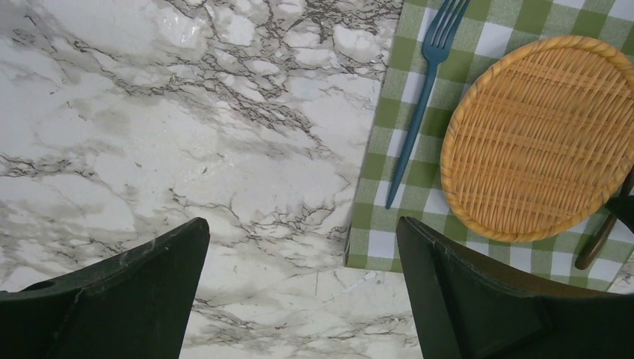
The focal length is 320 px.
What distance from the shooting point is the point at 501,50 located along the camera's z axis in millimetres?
262

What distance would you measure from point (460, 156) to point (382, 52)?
10.8cm

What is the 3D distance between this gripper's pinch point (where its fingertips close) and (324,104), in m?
0.147

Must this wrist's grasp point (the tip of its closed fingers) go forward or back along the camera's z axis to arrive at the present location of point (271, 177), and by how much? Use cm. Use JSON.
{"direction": "forward", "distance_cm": 13.9}

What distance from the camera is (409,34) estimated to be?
0.252 m

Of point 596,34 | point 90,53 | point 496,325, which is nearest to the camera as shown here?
point 496,325

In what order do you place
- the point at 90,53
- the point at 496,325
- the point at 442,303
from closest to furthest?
the point at 496,325
the point at 442,303
the point at 90,53

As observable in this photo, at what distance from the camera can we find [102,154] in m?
0.269

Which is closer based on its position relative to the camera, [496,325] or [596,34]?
[496,325]

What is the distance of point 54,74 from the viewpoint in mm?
244

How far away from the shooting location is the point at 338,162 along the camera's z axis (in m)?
0.288

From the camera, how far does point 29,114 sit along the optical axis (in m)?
0.253

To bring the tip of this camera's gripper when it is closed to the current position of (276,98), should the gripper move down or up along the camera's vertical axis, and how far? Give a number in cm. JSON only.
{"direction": "up", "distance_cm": 8.8}

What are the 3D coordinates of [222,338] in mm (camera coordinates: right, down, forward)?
(-106, 168, 348)

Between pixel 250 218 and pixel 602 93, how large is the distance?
1.051ft

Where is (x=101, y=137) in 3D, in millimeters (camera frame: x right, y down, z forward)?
(-180, -37, 264)

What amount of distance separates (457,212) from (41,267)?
0.387 m

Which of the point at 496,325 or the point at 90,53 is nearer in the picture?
the point at 496,325

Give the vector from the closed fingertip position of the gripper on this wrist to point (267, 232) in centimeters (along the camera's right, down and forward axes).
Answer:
(-4.3, 2.8, 15.8)

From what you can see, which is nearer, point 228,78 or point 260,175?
point 228,78

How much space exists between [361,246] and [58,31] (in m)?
0.293

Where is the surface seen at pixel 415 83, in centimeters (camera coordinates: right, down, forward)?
(7.9, -8.2, 26.6)

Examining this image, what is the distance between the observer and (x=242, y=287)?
32.7 centimetres

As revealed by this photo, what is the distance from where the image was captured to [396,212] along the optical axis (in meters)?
0.306

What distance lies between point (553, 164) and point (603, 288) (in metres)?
0.168

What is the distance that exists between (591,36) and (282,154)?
0.274 metres

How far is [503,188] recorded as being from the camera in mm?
295
